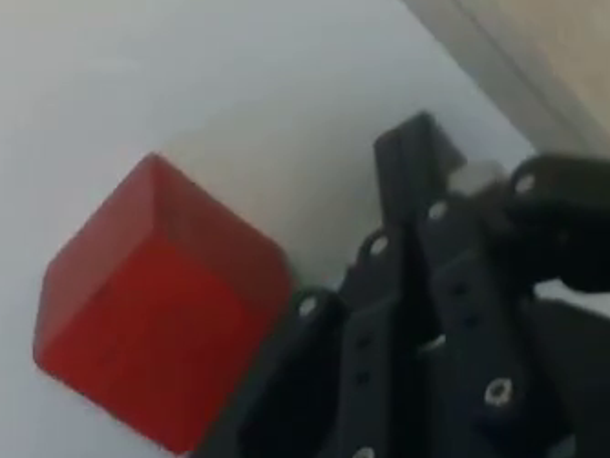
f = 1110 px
Q1. Are the camera and the cube located at (156,307) more than 0.13 m apart? Answer yes or no.
A1. yes

Q2. Work out how far point (351,128) is from point (327,59).
A2. 0.021 m

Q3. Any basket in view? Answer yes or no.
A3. no

Q4. Has point (212,172) got more than 0.19 m of space between it and the camera? Answer yes or no.
A4. yes

